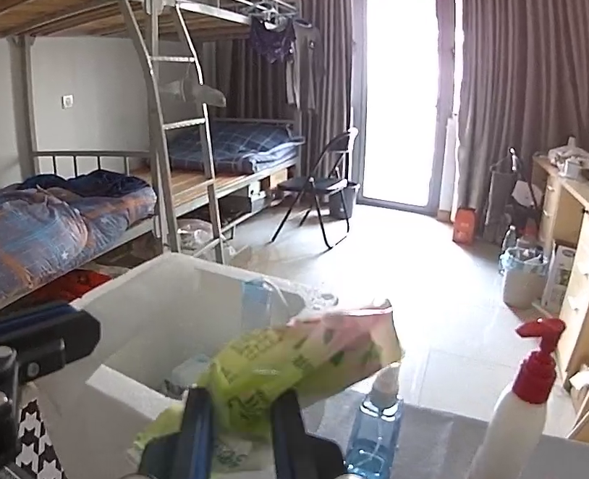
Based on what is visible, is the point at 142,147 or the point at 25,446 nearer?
the point at 25,446

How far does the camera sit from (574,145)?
105.42 inches

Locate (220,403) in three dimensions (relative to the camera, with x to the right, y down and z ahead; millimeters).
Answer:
(-21, 47, 119)

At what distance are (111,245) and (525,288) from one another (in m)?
2.107

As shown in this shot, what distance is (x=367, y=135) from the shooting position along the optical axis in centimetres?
373.1

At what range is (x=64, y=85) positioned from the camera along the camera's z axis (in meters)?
2.391

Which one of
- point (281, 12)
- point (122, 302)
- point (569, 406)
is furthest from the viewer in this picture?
point (281, 12)

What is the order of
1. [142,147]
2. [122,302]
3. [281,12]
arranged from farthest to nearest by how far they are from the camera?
1. [142,147]
2. [281,12]
3. [122,302]

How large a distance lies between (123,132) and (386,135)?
2.119 m

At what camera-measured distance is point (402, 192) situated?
377.4 centimetres

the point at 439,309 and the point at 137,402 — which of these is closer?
the point at 137,402

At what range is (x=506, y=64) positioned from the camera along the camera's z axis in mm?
3000

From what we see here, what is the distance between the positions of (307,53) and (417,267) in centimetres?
189.4

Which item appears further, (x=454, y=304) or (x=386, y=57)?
(x=386, y=57)

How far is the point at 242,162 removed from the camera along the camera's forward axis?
2.981 m

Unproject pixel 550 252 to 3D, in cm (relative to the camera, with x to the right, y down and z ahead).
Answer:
(144.1, 3.4, 219.7)

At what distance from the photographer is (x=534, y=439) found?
0.235 metres

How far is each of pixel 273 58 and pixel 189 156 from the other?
2.862 feet

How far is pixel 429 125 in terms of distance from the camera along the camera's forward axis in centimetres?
351.8

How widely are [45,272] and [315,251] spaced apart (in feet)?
6.158

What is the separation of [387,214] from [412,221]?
0.247 metres

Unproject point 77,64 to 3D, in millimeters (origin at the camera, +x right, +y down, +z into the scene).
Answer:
(-1350, -1166, 2459)

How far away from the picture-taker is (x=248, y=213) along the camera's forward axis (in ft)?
10.359
